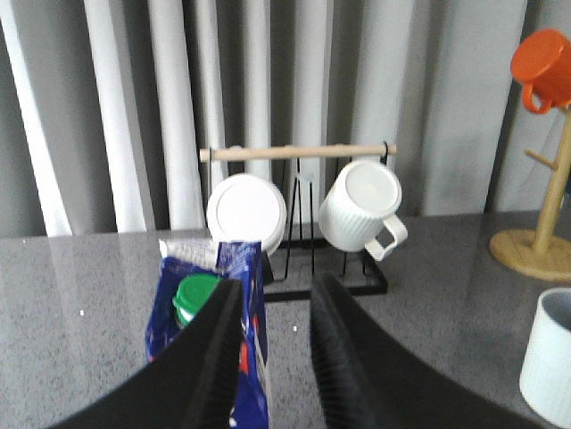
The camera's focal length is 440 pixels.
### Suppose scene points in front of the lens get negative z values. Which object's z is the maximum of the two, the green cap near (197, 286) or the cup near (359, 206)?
The green cap.

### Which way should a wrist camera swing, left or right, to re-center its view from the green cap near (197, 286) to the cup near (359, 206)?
Right.

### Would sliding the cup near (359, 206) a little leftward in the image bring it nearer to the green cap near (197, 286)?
Yes.

